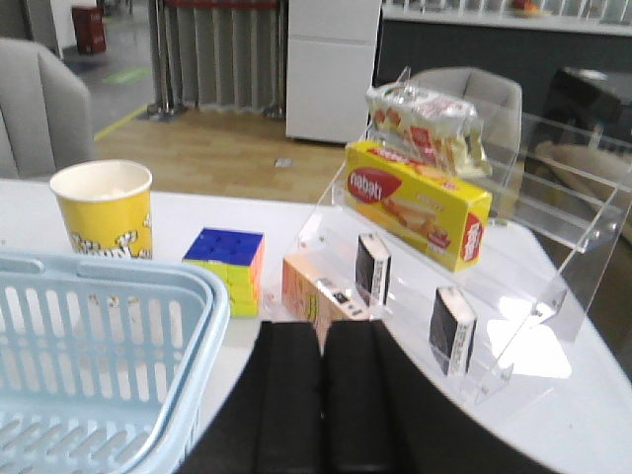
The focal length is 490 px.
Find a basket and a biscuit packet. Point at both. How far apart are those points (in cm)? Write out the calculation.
Basket: pixel (111, 343), depth ≈ 46.7 cm
Biscuit packet: pixel (435, 127), depth ≈ 52.2 cm
Difference in the image plane ≈ 39.0 cm
Depth difference = 52.2 − 46.7 = 5.5 cm
Straight-line distance = √(difference in the image plane² + depth difference²) = √(39.0² + 5.5²) = 39.4 cm
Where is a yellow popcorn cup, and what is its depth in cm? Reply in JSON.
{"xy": [102, 201], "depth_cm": 57.1}
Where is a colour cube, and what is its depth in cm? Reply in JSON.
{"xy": [231, 254], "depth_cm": 63.3}
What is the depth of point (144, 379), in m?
0.488
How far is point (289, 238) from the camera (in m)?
0.848
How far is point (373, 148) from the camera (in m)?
0.600
